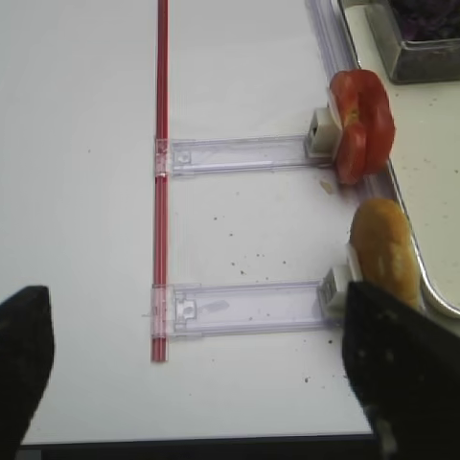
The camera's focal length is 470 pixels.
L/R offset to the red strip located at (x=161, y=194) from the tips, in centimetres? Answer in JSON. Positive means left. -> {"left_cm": 2.7}
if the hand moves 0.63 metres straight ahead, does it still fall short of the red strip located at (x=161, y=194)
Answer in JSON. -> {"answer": false}
